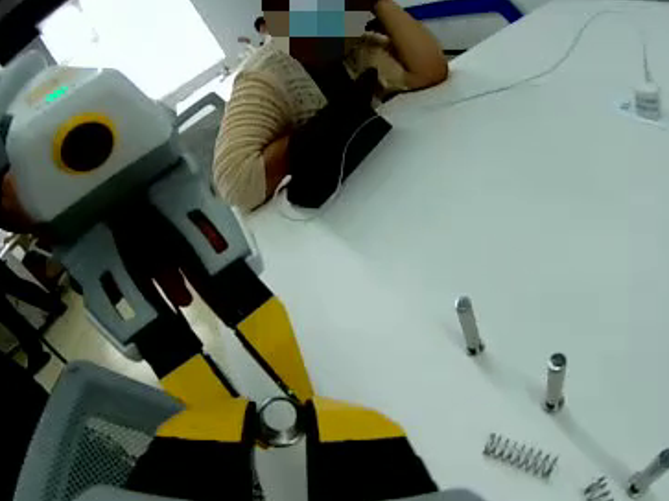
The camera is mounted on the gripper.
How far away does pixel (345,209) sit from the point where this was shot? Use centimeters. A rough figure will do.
54
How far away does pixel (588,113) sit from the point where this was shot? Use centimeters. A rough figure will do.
42
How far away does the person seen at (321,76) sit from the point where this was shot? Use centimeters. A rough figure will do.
74
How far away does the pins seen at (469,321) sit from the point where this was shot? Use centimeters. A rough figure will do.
26
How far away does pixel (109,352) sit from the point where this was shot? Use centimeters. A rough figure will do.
204
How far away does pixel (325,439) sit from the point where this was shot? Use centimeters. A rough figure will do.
9
